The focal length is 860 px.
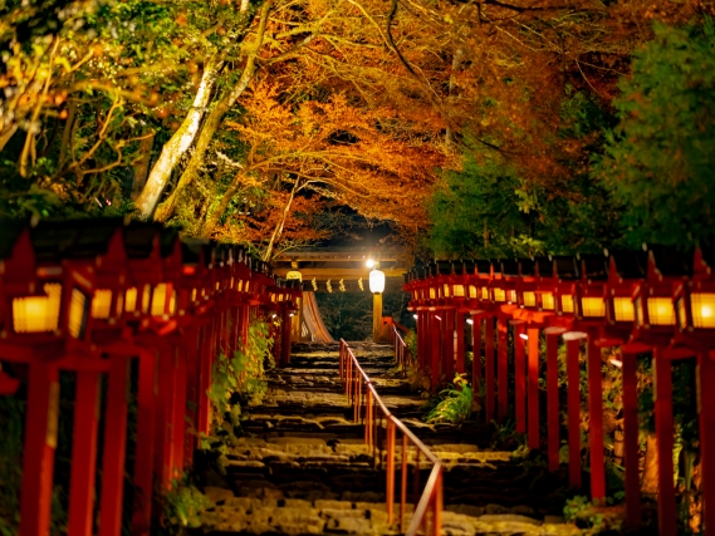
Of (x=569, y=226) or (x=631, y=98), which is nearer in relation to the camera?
(x=631, y=98)

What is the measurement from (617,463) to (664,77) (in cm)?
854

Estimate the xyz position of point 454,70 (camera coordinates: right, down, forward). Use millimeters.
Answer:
(2701, -5505, 23996)

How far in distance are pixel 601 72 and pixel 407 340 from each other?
14.5 m

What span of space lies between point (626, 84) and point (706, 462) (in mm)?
5137

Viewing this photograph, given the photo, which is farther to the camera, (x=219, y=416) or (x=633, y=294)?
(x=219, y=416)

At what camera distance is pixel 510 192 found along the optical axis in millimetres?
19422

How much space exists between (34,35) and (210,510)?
246 inches

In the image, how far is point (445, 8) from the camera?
556 inches

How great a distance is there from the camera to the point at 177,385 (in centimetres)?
1182

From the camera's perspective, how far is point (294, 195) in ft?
103

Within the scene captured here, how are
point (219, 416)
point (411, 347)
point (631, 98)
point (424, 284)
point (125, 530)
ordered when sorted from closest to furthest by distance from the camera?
point (125, 530), point (631, 98), point (219, 416), point (424, 284), point (411, 347)

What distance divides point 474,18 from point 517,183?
16.7 ft

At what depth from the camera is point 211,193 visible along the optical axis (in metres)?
23.0

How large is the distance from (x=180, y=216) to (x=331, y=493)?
38.9 ft

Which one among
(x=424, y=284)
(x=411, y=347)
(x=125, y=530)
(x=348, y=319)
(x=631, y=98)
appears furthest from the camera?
(x=348, y=319)

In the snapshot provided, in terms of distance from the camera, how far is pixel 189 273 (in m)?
10.6

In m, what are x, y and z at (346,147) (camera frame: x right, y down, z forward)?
(-0.31, -3.31, 23.66)

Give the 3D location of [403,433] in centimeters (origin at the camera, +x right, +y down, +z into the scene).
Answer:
(53, 187, 973)

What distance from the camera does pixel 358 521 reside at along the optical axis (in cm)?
1030

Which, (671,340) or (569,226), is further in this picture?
(569,226)

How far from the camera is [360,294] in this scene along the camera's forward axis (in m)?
50.2

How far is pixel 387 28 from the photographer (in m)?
13.5
